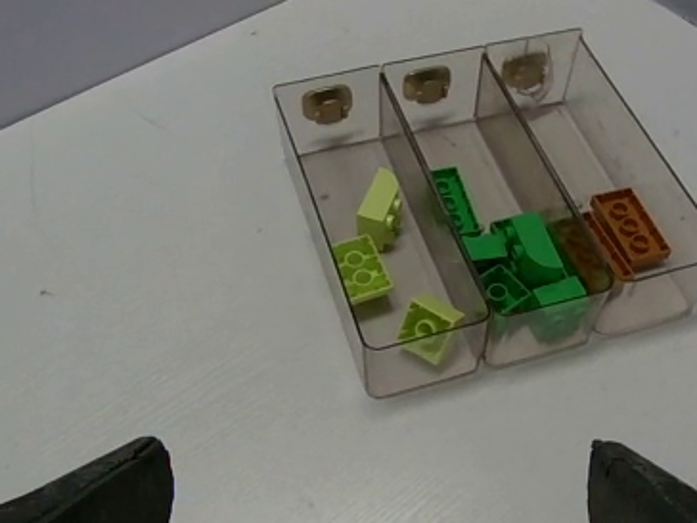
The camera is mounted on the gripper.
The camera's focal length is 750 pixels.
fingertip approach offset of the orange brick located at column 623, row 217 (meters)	0.348
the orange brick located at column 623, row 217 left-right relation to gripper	right
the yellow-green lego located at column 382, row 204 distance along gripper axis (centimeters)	33.1
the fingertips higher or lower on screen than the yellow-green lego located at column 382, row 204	lower
